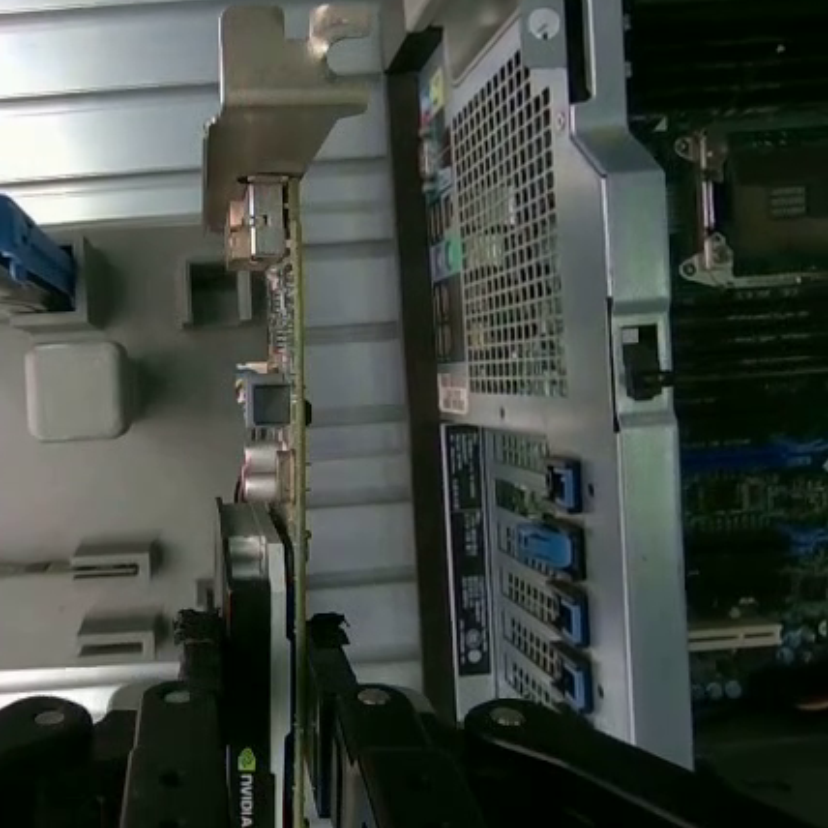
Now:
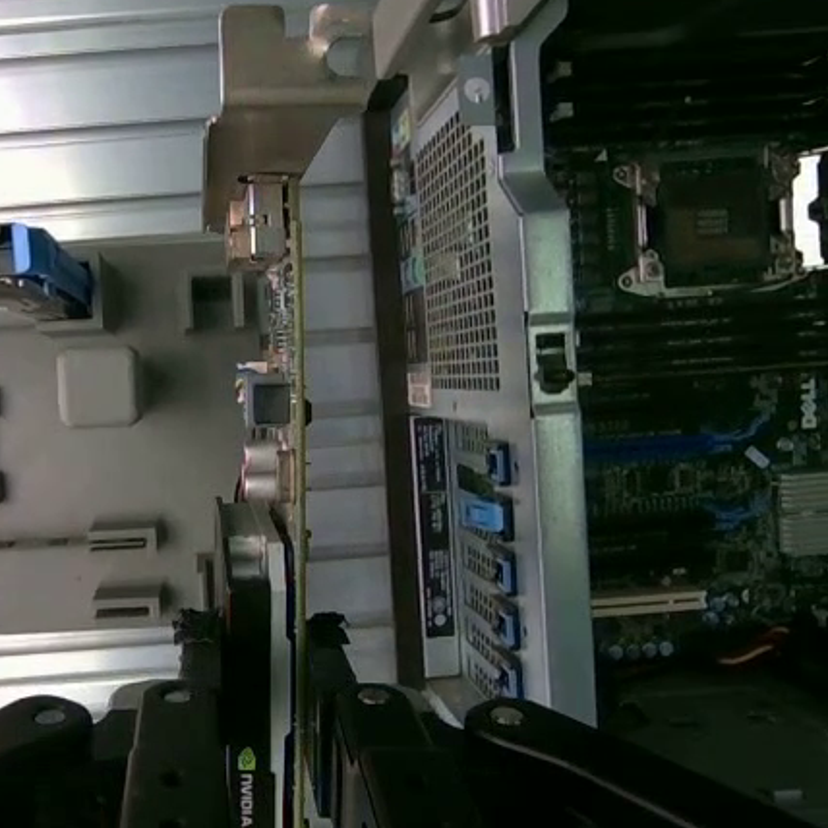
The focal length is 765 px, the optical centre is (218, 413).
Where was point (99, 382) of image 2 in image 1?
[77, 385]
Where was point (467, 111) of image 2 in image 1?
[531, 50]
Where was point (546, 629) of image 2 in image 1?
[632, 686]
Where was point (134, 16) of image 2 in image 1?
out of view
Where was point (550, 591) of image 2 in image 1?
[638, 640]
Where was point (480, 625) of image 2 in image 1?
[527, 668]
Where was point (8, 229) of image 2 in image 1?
out of view
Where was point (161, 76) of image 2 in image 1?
[156, 35]
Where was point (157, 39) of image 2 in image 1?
out of view
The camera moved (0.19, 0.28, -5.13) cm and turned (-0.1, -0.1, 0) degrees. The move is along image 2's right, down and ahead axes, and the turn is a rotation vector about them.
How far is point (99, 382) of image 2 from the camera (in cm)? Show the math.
Match in image 1: (77, 385)
Lens distortion: small
Corrected for the turn = (77, 385) rotated by (0.1, 0.1, 0) degrees = (78, 384)
Shift in x = 78 - 99 = -21 px
Pixels from centre = 78 - 218 = -140 px
Depth = (focal length × move right - pixels from centre × move ahead) / shift = (765 × 0.19 - (-140) × (-5.13)) / (-21) = (145.35 - 718.2) / (-21) = -572.85 / (-21) = 27.3 cm
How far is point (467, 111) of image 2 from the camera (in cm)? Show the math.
Match in image 1: (531, 50)
Lens distortion: small
Corrected for the turn = (531, 50) rotated by (0.1, 0.1, 0) degrees = (533, 48)
Shift in x = 533 - 467 = 66 px
Pixels from centre = 533 - 218 = 315 px
Depth = (focal length × move right - pixels from centre × move ahead) / shift = (765 × 0.19 - 315 × (-5.13)) / 66 = (145.35 - (-1615.95)) / 66 = 1761.3 / 66 = 26.7 cm
